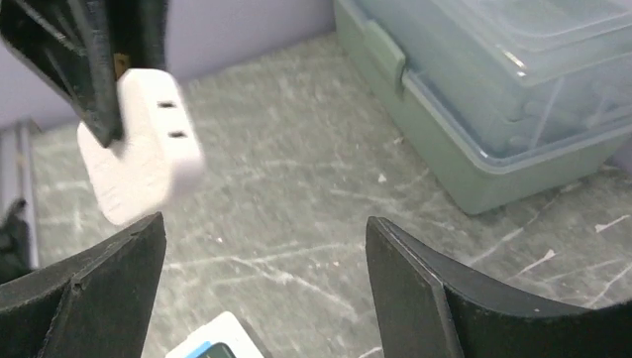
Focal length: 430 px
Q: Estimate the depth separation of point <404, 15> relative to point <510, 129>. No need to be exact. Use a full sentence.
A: Seen from the camera, point <404, 15> lies further off than point <510, 129> by about 87 millimeters.
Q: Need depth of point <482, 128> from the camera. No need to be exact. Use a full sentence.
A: The depth at point <482, 128> is 445 millimeters.
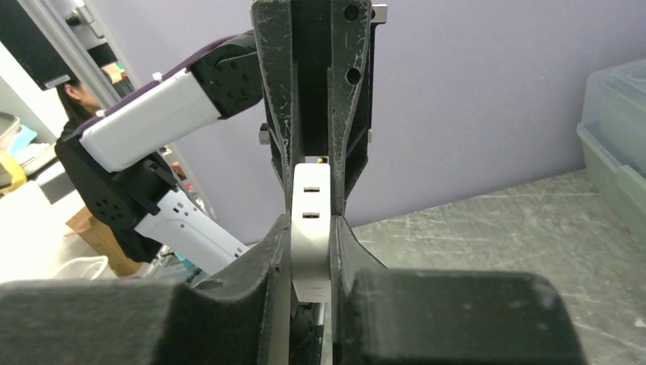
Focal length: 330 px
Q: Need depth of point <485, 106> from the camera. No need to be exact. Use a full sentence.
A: The depth at point <485, 106> is 629 millimeters.
